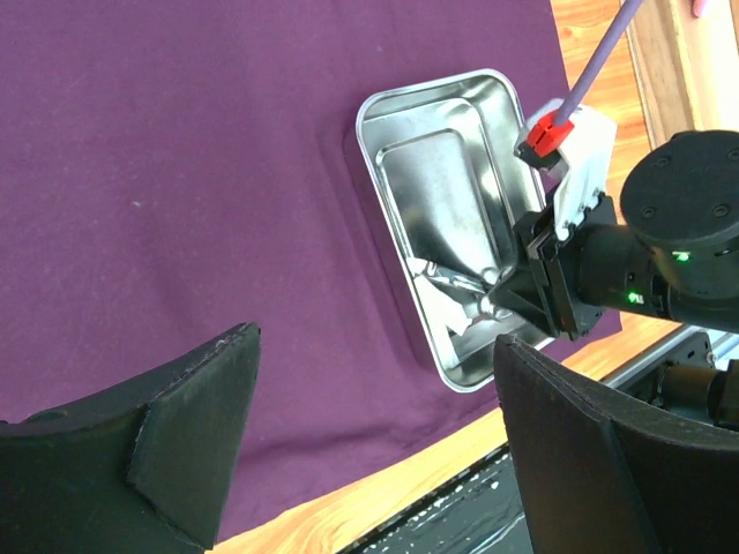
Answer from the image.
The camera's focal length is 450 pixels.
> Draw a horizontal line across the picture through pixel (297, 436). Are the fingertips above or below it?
The fingertips appear above pixel (297, 436) in the picture.
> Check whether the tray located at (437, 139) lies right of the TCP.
Yes.
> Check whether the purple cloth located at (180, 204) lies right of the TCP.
No.
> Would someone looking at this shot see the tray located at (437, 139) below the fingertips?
No.
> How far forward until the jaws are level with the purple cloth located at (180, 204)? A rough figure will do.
It's 151 mm.
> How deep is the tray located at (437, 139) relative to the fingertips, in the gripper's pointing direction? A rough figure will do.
That'd be 271 mm.
